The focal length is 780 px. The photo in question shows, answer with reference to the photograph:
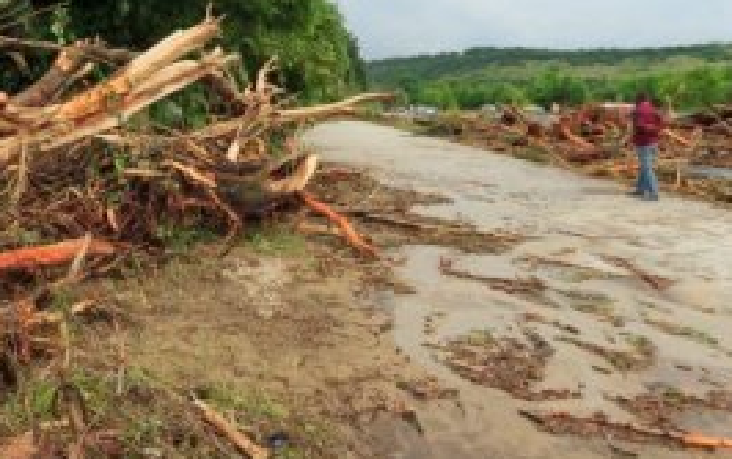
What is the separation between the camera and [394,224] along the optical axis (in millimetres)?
7058

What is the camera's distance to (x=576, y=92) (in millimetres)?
56552

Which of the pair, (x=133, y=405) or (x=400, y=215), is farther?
(x=400, y=215)

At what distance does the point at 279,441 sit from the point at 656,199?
875cm

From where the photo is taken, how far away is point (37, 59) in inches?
278

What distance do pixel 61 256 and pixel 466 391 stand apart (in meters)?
2.27

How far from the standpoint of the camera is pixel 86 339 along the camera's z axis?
3598 millimetres

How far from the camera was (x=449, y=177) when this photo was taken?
11994mm

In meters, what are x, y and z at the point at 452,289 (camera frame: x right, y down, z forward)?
(0.51, 0.37, 5.29)

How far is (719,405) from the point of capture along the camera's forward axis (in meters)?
3.95

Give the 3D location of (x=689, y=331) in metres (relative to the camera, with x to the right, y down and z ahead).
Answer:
(1.74, 0.53, 4.91)

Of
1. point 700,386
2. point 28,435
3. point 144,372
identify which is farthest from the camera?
point 700,386

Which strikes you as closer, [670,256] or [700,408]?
[700,408]

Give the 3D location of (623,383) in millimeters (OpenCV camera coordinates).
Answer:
(1155, 696, 4089)

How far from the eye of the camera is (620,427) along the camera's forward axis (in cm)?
362

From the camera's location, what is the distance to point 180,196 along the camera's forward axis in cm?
553

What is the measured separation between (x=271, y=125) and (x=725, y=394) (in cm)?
428

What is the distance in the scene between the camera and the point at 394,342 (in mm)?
4262

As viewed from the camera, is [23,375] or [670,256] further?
[670,256]

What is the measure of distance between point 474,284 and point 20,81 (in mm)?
4741

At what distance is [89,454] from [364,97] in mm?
5447

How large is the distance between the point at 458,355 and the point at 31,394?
212 centimetres

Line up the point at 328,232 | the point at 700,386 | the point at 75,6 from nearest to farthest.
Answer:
1. the point at 700,386
2. the point at 328,232
3. the point at 75,6
